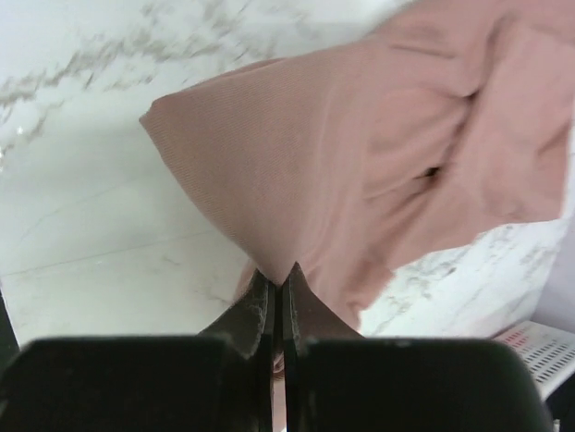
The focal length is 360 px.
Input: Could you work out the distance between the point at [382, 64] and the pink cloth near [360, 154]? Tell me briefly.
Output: It's about 5.6 cm.
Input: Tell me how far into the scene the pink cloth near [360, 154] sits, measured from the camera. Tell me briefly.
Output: 24.0 cm, roughly.
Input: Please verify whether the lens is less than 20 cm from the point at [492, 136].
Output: Nope.
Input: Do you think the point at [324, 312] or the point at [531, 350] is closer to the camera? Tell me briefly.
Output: The nearer one is the point at [324, 312].
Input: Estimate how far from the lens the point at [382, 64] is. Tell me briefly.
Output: It's about 22.5 cm away.
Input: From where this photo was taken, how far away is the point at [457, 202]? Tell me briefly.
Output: I'd say 32.1 cm.
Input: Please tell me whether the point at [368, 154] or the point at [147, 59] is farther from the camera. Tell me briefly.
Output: The point at [368, 154], it's more distant.
